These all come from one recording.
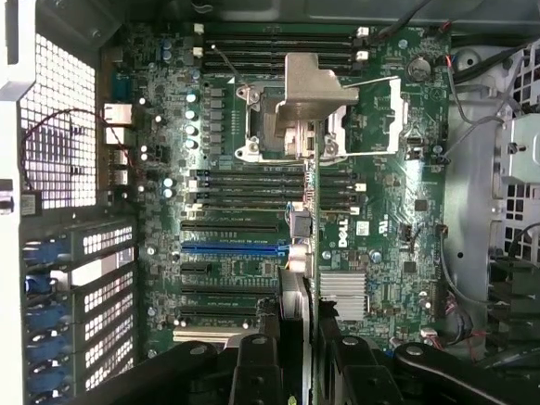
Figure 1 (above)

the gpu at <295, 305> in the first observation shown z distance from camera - 0.14 m
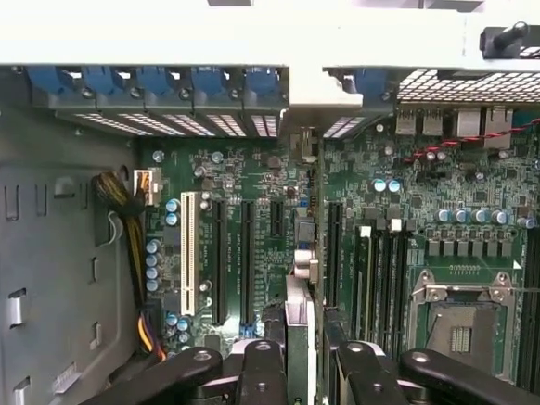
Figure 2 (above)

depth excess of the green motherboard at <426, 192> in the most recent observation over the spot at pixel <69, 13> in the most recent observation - 0.15 m
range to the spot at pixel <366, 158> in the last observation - 0.26 m
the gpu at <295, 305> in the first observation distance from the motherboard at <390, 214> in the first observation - 0.22 m
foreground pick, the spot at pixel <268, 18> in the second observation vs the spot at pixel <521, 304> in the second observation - the spot at pixel <268, 18> in the second observation
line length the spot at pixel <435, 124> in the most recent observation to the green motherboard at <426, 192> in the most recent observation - 0.05 m
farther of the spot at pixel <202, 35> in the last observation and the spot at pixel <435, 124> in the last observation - the spot at pixel <435, 124> in the last observation
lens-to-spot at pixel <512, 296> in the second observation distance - 0.26 m
